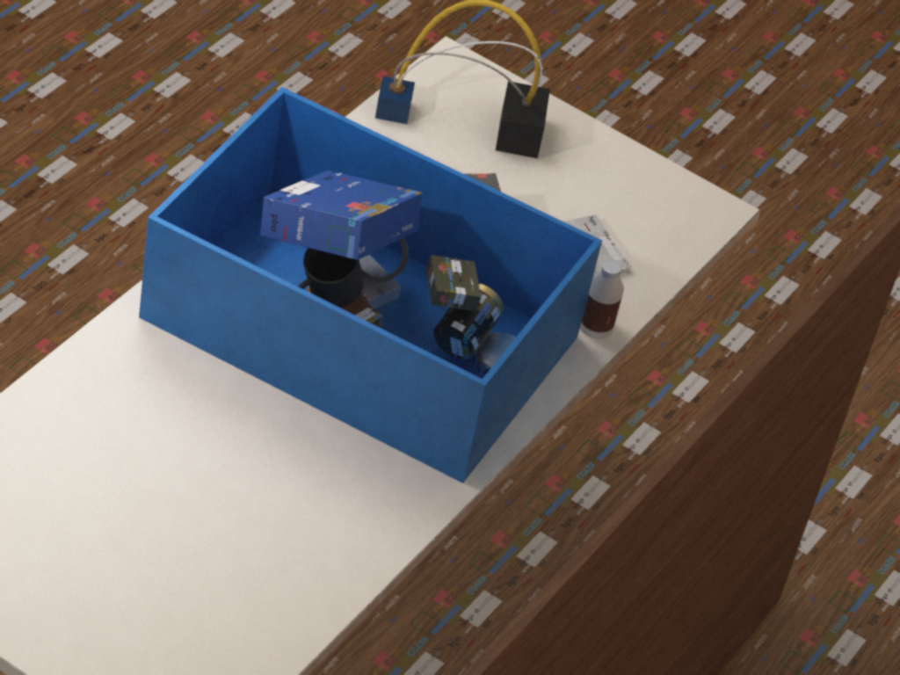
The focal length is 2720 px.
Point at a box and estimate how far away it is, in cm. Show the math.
Pixel: (453, 283)
Endpoints: (427, 279), (478, 286)
Size in the image = sqrt((478 - 427)^2 + (286 - 279)^2) = 51 px
Physical size ≈ 8.3 cm
Distance = focal length * physical size / size in the image = 2720 * 8.3 / 51 = 442.7 cm
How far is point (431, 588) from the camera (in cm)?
521.0
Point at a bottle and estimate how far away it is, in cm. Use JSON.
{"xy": [603, 302], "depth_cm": 443.8}
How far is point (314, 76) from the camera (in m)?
6.238
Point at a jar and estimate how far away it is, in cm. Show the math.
Pixel: (468, 325)
Endpoints: (446, 351), (491, 289)
Size in the image = sqrt((491 - 446)^2 + (351 - 289)^2) = 77 px
Physical size ≈ 12.3 cm
Distance = focal length * physical size / size in the image = 2720 * 12.3 / 77 = 434.5 cm
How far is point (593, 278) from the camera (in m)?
4.445
